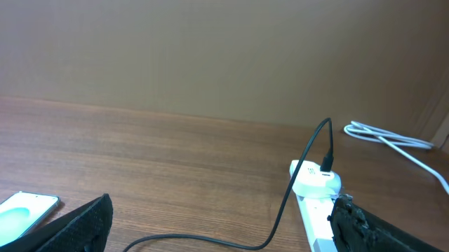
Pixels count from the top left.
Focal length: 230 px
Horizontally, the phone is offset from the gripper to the left.
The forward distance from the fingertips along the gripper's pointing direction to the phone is 15.2 cm.
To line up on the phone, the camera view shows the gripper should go down.
